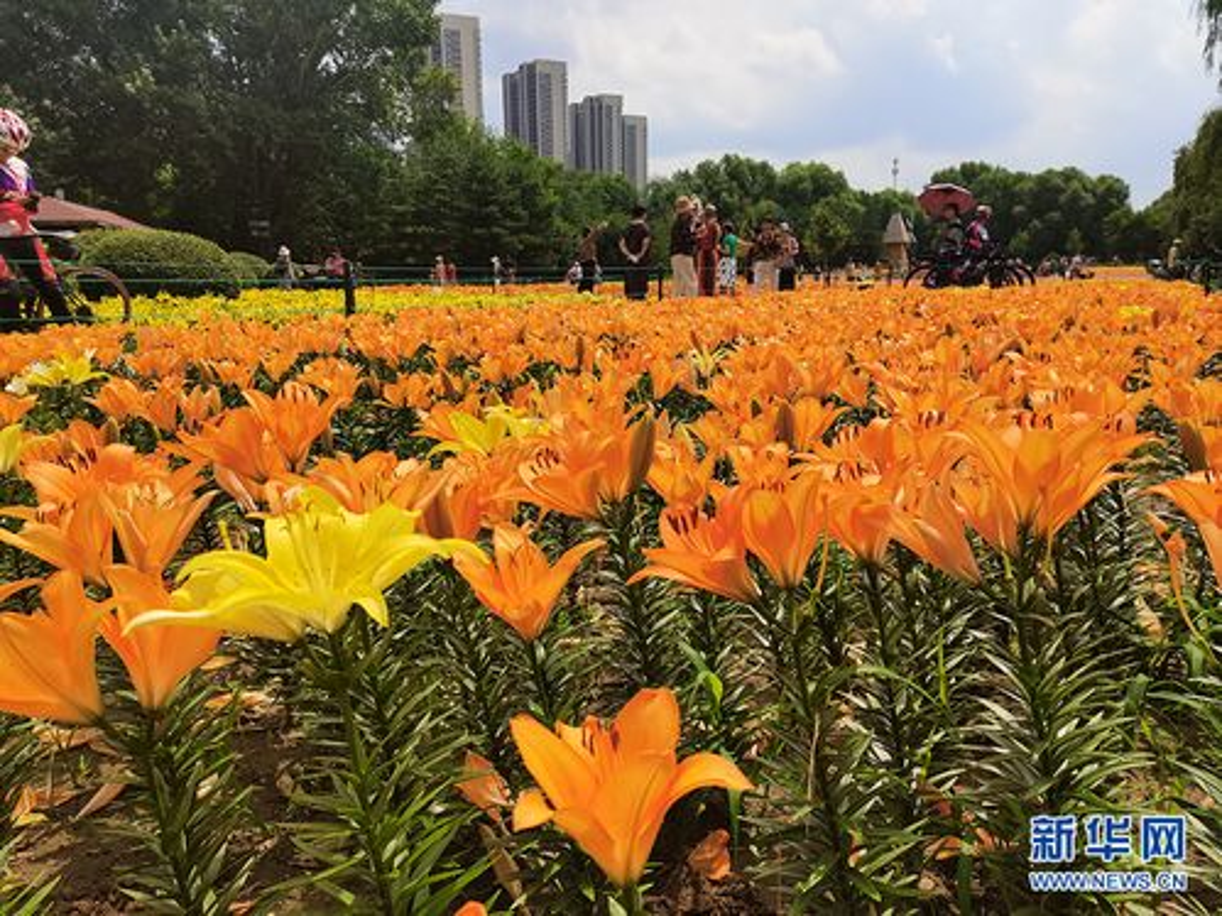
(1) The yellow lily at (302, 571) — real length (inches)? Roughly is fine.
Solution: 7 inches
(2) What's the 3D distance the orange lily at (613, 780) to the yellow lily at (302, 571) (inches)? Roughly is fine.
Solution: 8 inches
(3) how wide would u say the orange lily at (613, 780) is
Use inches. Roughly is fine.
Solution: 4 inches
(4) How far is the yellow lily at (302, 571) from me, looking through this camera (inches)? Roughly is fine.
Solution: 30 inches
